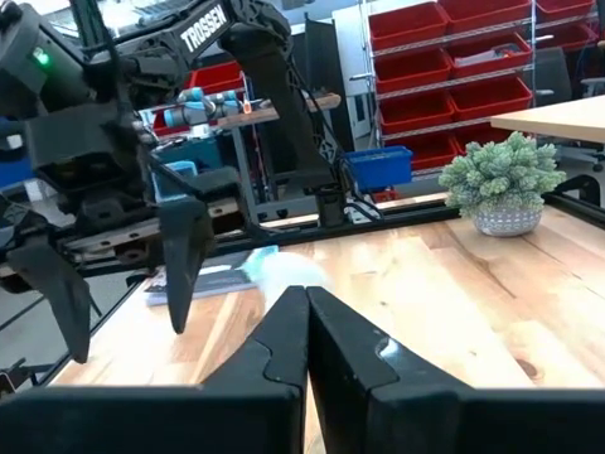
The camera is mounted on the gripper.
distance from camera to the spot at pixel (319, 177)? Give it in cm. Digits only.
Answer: 73
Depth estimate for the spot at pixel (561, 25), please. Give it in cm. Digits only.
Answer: 340
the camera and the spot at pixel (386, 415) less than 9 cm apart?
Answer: Yes
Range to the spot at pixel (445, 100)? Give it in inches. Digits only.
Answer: 124
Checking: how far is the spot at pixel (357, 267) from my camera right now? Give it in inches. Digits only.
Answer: 24
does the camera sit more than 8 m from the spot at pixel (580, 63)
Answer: No
